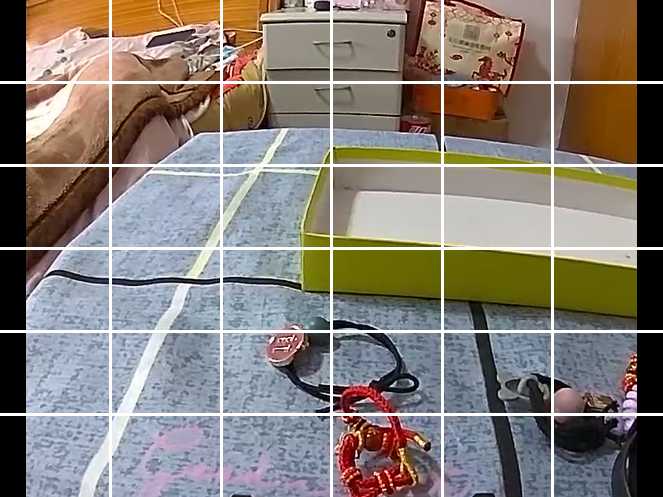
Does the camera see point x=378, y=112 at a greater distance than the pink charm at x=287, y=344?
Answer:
yes
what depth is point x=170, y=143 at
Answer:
87.9 cm
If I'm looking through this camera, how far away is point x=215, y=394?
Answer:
20.5 cm
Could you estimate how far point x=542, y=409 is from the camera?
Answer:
18.2 cm
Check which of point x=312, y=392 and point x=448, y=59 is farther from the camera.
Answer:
point x=448, y=59
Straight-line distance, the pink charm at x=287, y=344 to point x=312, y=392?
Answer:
2.6 cm
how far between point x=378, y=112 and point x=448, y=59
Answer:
38.6 cm
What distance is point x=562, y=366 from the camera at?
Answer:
21.6 cm
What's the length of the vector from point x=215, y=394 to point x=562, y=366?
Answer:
15.7 cm
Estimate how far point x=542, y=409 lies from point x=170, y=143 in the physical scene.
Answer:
82.8 cm
